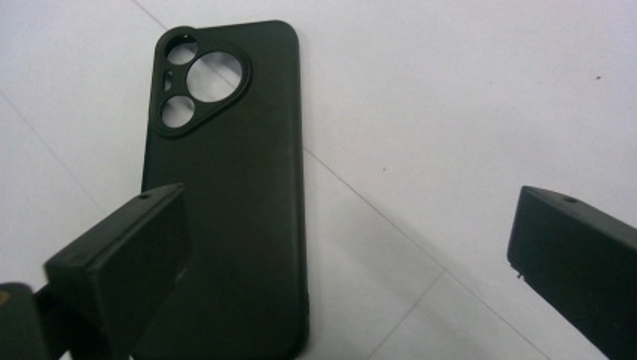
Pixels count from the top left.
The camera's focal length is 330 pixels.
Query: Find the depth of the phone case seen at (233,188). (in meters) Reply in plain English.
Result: Measured from the camera, the phone case seen at (233,188) is 0.150 meters away.
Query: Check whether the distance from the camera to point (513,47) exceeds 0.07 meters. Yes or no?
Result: Yes
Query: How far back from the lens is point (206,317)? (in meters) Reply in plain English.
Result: The image puts point (206,317) at a depth of 0.138 meters.
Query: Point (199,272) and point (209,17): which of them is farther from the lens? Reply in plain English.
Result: In terms of distance to the camera, between point (199,272) and point (209,17) the larger belongs to point (209,17).
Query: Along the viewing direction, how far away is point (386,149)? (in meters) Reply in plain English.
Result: The distance between the lens and point (386,149) is 0.158 meters.
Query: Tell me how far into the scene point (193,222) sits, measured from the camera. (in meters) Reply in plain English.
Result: Measured from the camera, point (193,222) is 0.148 meters away.
